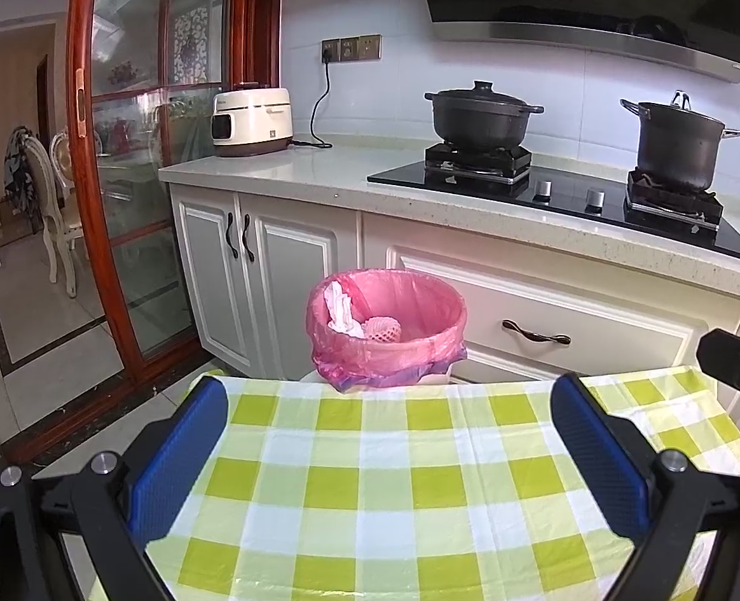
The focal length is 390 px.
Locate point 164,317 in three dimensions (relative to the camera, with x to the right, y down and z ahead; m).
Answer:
(-0.830, 0.082, 1.436)

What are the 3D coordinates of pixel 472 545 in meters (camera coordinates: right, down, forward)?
(0.095, 0.239, 0.316)

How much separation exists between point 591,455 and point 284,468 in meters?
0.392

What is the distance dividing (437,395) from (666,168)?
0.617 metres

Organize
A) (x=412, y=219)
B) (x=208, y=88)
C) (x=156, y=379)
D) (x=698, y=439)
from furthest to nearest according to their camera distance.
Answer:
(x=156, y=379) → (x=208, y=88) → (x=412, y=219) → (x=698, y=439)

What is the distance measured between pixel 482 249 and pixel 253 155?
86.1 cm

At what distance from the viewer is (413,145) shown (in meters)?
1.201

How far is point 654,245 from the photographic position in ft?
1.516

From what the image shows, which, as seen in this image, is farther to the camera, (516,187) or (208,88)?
(208,88)

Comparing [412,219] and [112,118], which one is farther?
[112,118]

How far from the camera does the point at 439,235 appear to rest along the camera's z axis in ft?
2.213

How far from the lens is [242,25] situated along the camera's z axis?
1.225 metres

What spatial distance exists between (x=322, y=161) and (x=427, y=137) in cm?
39.6

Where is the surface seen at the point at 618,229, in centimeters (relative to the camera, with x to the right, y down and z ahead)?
(38.9, -10.6, 52.0)

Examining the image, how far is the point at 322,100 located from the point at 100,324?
5.156 feet

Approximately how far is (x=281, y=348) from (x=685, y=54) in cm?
136.8

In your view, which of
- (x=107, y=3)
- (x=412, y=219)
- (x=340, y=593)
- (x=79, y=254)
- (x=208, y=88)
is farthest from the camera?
(x=79, y=254)

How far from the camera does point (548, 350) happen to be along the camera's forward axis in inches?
25.61

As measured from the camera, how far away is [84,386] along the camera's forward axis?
1301 millimetres

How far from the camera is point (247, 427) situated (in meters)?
0.461

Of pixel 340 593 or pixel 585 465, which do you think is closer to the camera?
pixel 585 465

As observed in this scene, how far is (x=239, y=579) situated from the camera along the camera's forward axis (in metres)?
0.282

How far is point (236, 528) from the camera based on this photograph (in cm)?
33.3
